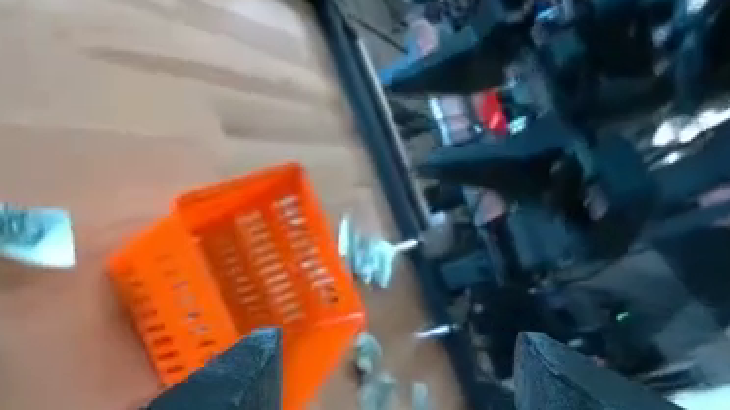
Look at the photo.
Of pixel <487, 142> and pixel <256, 48>, the more remote from the camera is pixel <256, 48>.
Of pixel <369, 346> and pixel <295, 293>, the one sitting further away is pixel <369, 346>.
Pixel <73, 126> and pixel <271, 155> are 21 centimeters apart.
The distance between the lens and pixel <271, 155> is 51 centimeters.
Seen from the camera, pixel <73, 126> lies at a depth of 31 centimeters.
The vector from pixel <532, 48> to pixel <369, 346> has a length of 28 centimeters.
